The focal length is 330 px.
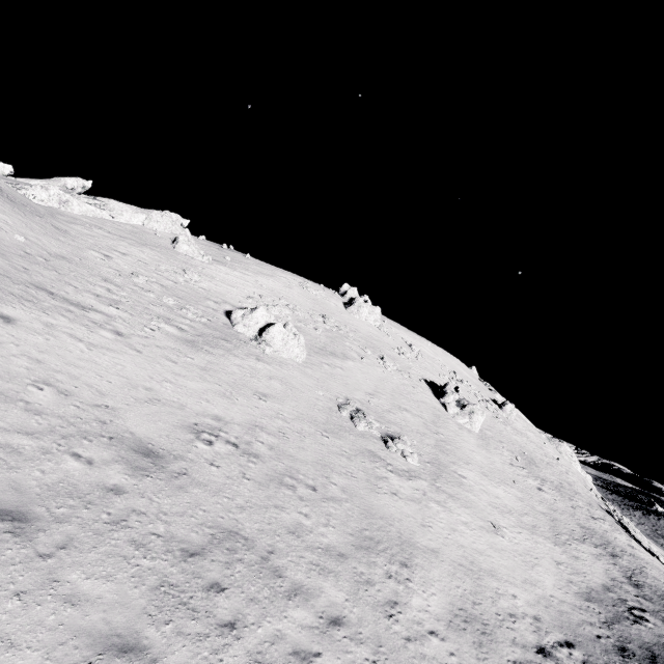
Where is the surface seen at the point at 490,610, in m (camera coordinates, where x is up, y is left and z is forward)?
(-11.86, -6.74, 14.13)

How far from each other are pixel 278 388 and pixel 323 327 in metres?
18.6

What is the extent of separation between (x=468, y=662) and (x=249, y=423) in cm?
1241

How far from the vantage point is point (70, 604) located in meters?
7.18

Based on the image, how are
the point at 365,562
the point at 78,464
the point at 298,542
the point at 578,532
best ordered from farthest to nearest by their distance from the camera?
the point at 578,532, the point at 365,562, the point at 298,542, the point at 78,464

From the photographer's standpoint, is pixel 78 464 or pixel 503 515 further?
pixel 503 515

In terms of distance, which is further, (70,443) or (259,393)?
(259,393)

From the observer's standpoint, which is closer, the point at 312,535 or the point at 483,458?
the point at 312,535

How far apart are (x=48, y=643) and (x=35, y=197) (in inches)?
1659

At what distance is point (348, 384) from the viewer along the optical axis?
2981 cm

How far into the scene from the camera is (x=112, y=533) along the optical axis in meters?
8.95

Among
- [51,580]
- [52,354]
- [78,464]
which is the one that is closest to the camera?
[51,580]

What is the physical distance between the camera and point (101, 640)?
6918 mm

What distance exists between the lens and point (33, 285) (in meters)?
18.5

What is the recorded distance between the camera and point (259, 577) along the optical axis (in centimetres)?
1002

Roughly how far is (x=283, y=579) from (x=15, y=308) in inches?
673

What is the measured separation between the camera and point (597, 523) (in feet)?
102

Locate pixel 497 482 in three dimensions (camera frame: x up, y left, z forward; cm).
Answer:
(-1287, -1410, 2830)

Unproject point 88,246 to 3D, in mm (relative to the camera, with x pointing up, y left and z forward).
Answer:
(7307, 20771, 28344)

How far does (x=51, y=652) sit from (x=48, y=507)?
3424 mm

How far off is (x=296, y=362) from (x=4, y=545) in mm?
21043

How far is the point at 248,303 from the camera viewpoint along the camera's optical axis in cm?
3525

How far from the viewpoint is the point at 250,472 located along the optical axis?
14.0 m
